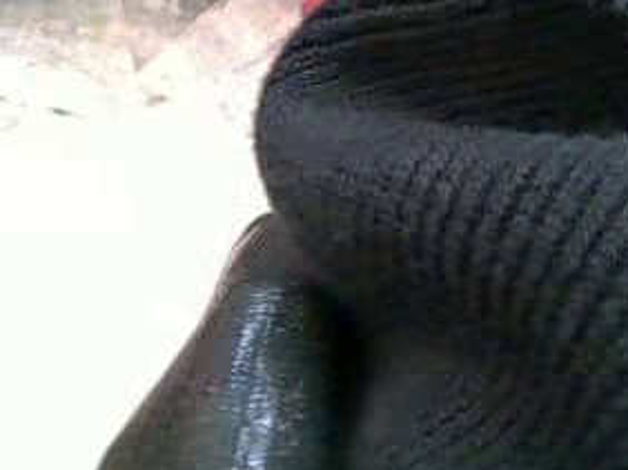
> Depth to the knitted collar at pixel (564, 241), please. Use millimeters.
I'd say 54 millimeters.
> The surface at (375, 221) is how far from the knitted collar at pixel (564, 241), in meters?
Around 0.014 meters.
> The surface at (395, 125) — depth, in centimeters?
It's about 6.7 centimeters away.
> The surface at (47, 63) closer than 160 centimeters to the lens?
Yes.
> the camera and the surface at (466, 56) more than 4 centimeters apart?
Yes.
